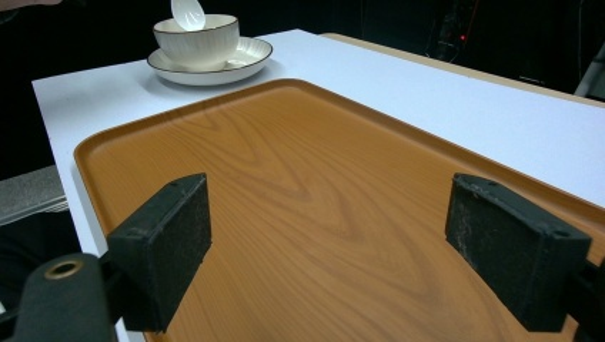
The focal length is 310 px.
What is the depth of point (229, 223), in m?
0.215
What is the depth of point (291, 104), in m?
0.372
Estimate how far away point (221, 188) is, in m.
0.246
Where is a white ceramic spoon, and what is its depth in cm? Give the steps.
Pixel: (187, 14)
Edge pixels: (173, 15), (204, 15)
Span in the image = 204 - 173 = 31 px
True span: about 4.5 cm
Depth = focal length * true span / span in the image = 310 * 4.5 / 31 = 45.0 cm
